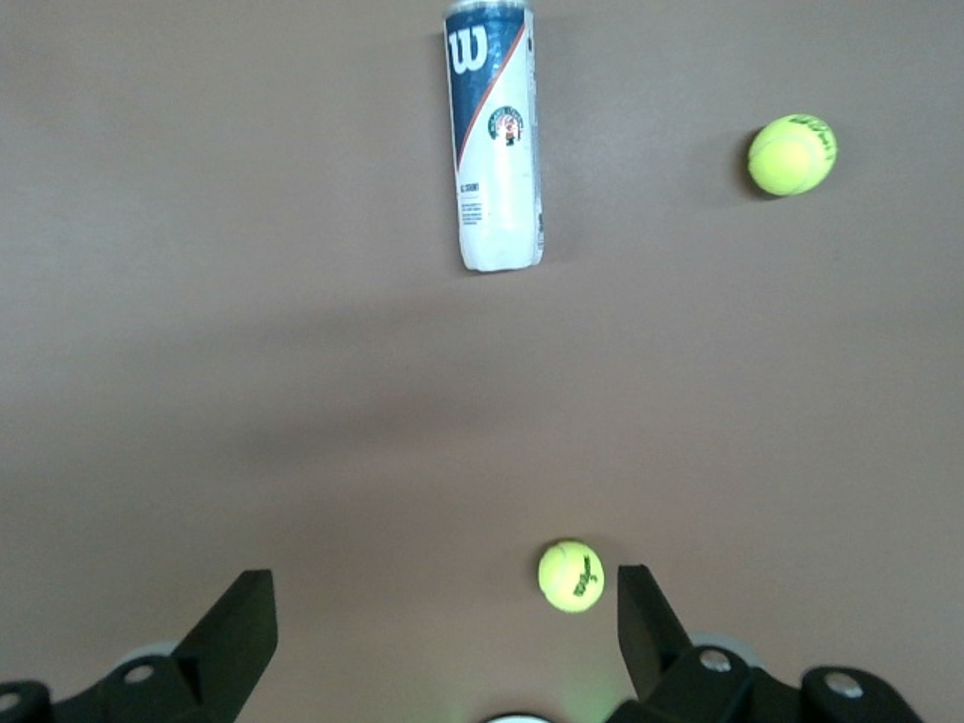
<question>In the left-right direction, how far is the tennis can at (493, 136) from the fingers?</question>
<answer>right by 20 mm</answer>
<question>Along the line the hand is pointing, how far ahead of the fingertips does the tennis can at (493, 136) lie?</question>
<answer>332 mm</answer>
